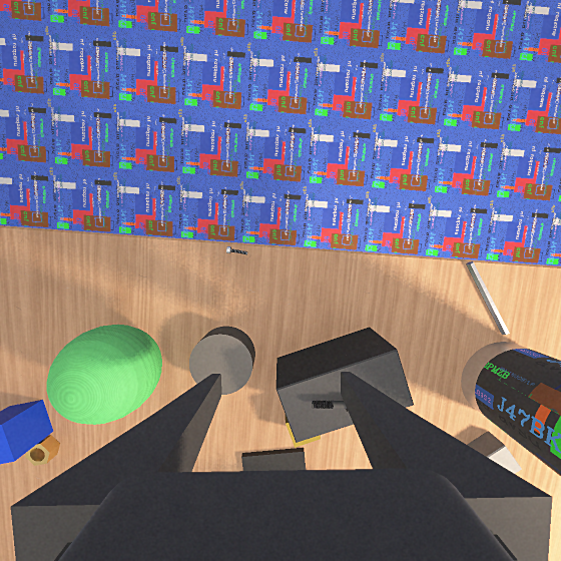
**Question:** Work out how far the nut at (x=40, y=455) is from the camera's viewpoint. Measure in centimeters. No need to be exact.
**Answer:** Roughly 21 cm.

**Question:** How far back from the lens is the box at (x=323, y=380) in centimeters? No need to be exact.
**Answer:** Roughly 16 cm.

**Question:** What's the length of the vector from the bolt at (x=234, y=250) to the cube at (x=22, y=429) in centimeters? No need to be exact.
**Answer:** Roughly 22 cm.

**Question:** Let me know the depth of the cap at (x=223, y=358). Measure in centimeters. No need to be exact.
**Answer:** Roughly 18 cm.

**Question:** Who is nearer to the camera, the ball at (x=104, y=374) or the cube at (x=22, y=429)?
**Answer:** The ball.

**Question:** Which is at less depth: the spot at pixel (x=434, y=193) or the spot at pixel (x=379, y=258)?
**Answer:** The spot at pixel (x=379, y=258).

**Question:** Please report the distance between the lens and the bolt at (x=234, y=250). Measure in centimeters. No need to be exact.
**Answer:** Roughly 19 cm.

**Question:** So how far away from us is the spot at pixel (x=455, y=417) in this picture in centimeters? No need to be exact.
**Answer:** Roughly 21 cm.

